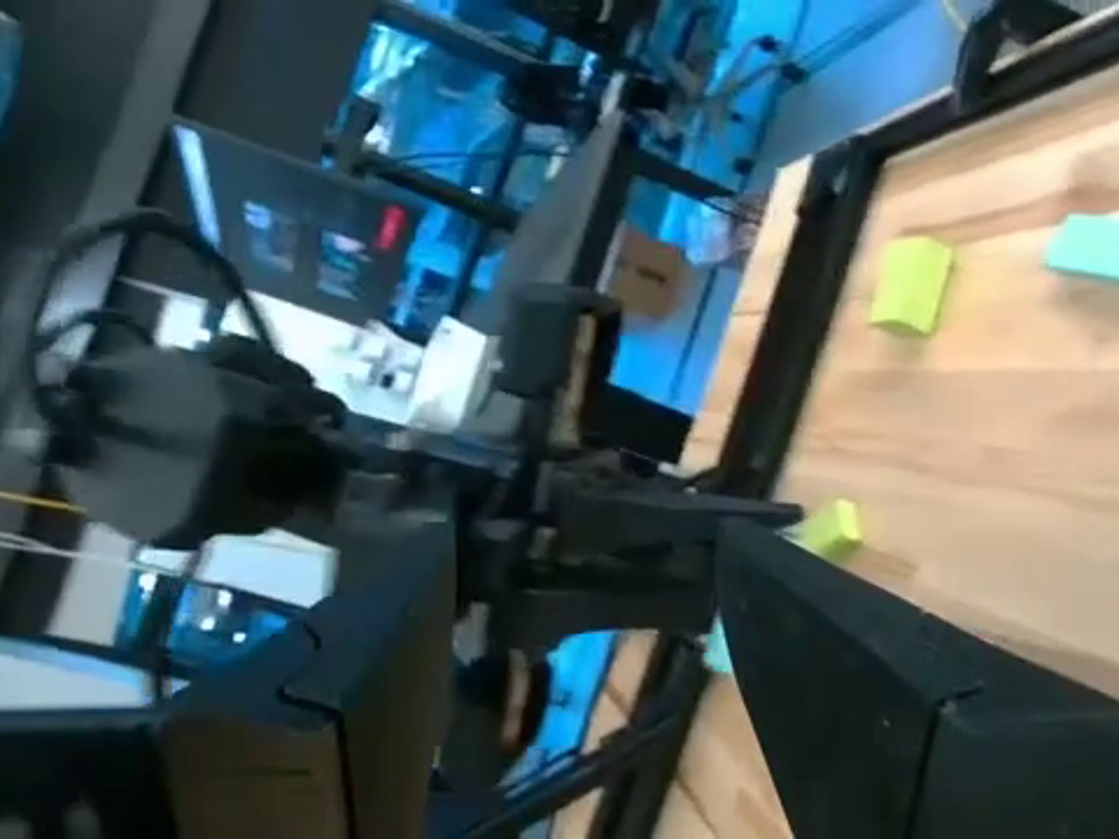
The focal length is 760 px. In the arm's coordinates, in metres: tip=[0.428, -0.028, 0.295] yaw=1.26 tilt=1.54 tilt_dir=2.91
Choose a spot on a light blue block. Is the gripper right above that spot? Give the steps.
Light blue block: pixel (1110, 248)
Going straight down, the gripper lands: right of the picture
Gap right in the picture ≈ 0.093 m, after correcting for the viewing angle (in raw pixels, the point is left of the landing spot)
Gap up in the picture ≈ 0.293 m
Picture right, in the arm's axes = (cos(yaw), sin(yaw)) = (cos(1.26), sin(1.26)) = (0.306, 0.952)
Picture up, in the arm's axes = (-sin(yaw), cos(yaw)) = (-0.952, 0.306)
Move = gap right × picture right + gap up × picture up = 0.093 × (0.306, 0.952) + 0.293 × (-0.952, 0.306) = (-0.250, 0.178) m
Goal = tip + move = (0.428, -0.028) + (-0.250, 0.178) = (0.178, 0.150) m
Length of the move = √((-0.250)² + 0.178²) = 0.307 m
Lined up (within 0.02 m)? 0.307 ≥ 0.02, so no
